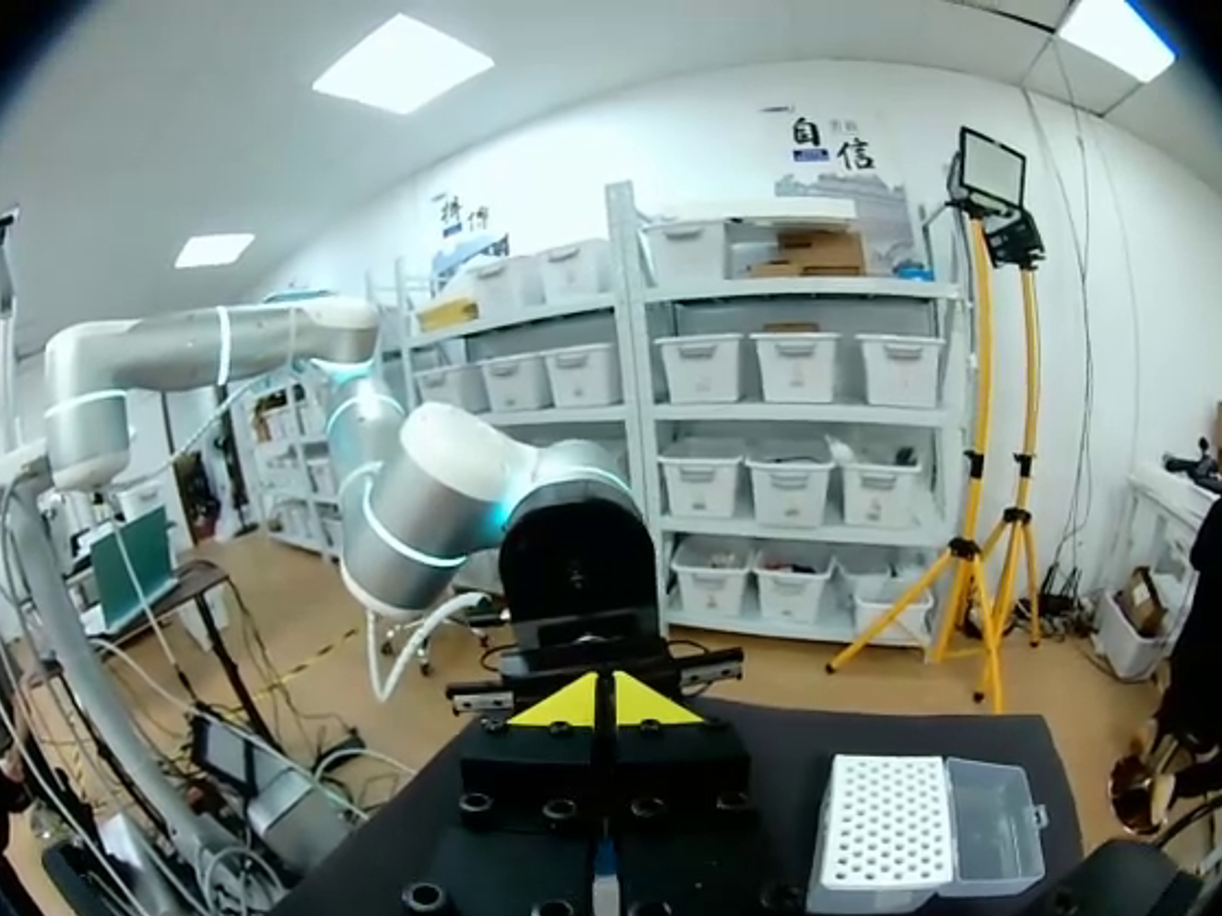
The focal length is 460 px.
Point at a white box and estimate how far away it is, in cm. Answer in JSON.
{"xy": [698, 361], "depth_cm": 146.6}
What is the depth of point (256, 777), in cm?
76.6
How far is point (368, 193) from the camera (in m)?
2.363
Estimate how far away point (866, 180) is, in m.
1.347
